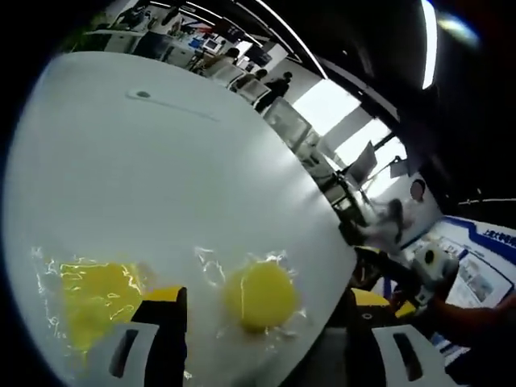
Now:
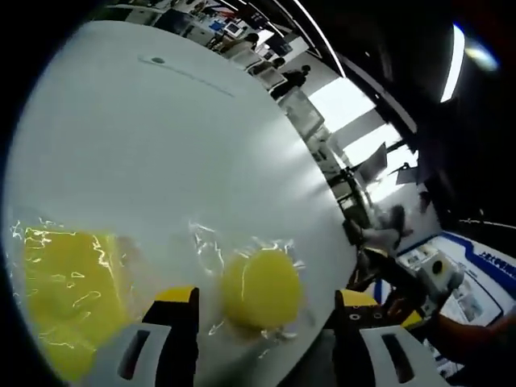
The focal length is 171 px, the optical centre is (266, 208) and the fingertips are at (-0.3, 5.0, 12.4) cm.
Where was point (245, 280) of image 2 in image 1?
[244, 289]
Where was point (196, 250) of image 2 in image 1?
[201, 268]
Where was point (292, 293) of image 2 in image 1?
[285, 297]
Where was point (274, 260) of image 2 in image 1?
[267, 270]
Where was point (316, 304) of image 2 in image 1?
[313, 307]
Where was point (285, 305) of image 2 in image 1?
[279, 308]
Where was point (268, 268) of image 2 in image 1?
[263, 278]
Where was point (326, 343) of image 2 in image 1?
[332, 341]
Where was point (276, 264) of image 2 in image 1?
[269, 274]
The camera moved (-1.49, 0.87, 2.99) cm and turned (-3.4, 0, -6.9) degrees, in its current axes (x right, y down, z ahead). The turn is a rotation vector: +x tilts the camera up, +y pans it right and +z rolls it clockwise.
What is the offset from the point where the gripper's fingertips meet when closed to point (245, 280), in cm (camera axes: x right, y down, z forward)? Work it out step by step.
Same point in image 1: (244, 289)
Lens distortion: too large to triangulate
Depth ≈ 12.9 cm
Right of the camera ≈ -1.7 cm
Down from the camera ≈ 5.8 cm
From the fingertips = (right, down, depth) - fingertips = (-1.7, 5.8, 12.9) - (-0.3, 5.0, 12.4) = (-1.4, 0.8, 0.5) cm
Between the fingers? yes
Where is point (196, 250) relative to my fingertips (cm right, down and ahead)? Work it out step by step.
Same point in image 1: (201, 268)
Lens distortion: small
Without the rotation = (201, 268) rotated by (3.4, 0, 6.9) degrees = (196, 249)
Parallax in y = 249 - 250 = -1 px, too small to triangulate
Depth ≈ 14.6 cm
Right of the camera ≈ -6.6 cm
Down from the camera ≈ 3.9 cm
From the fingertips = (right, down, depth) - fingertips = (-6.6, 3.9, 14.6) - (-0.3, 5.0, 12.4) = (-6.3, -1.1, 2.2) cm
Between the fingers? no
